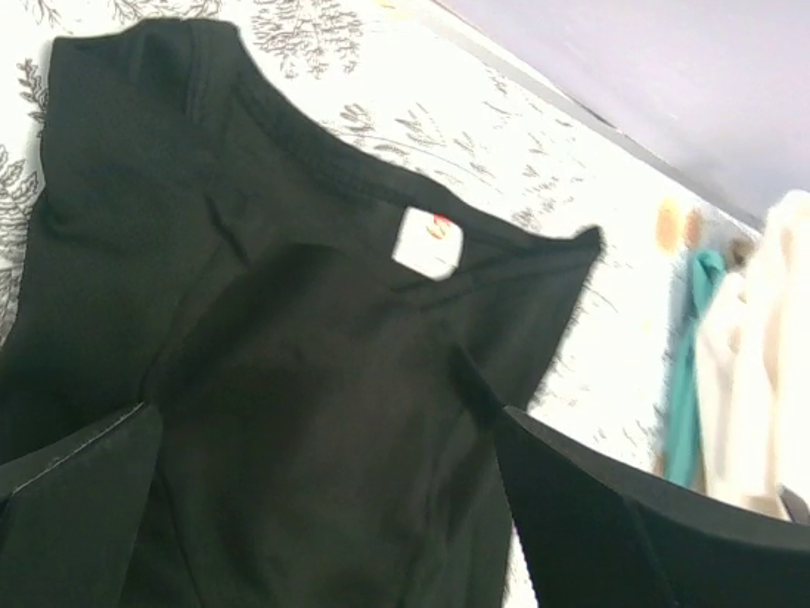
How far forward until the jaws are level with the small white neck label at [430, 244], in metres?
Roughly 0.106 m.
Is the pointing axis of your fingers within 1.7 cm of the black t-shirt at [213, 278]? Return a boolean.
False
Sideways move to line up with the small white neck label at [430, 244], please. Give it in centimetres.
4.3 cm right.
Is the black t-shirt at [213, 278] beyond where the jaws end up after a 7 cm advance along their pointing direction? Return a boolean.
False
